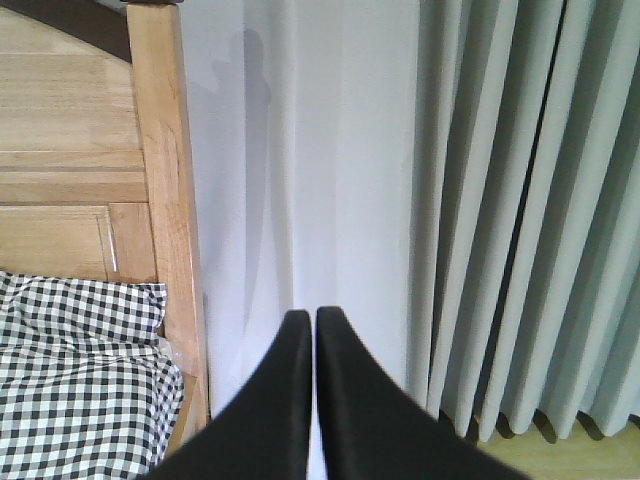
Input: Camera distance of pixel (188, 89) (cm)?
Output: Around 85.5cm.
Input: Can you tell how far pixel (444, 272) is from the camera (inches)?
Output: That's 43.2in.
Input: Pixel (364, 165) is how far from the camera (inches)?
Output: Its depth is about 35.5in.
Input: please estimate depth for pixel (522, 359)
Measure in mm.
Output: About 1226mm from the camera.
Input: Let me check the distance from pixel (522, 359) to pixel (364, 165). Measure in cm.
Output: Close to 69.3cm.
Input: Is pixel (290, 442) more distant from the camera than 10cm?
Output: No
